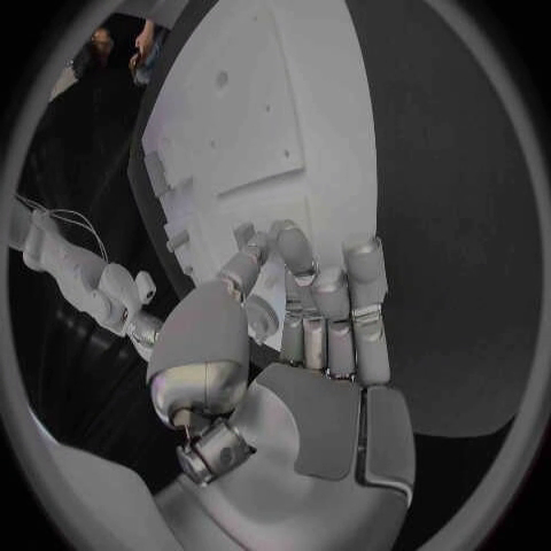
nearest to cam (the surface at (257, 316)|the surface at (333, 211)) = surface at (333, 211)
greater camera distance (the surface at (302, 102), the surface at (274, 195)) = surface at (274, 195)
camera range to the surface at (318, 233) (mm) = 124
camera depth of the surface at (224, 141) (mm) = 117
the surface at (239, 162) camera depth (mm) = 120
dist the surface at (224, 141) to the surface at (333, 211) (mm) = 108
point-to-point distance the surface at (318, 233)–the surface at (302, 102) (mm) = 81
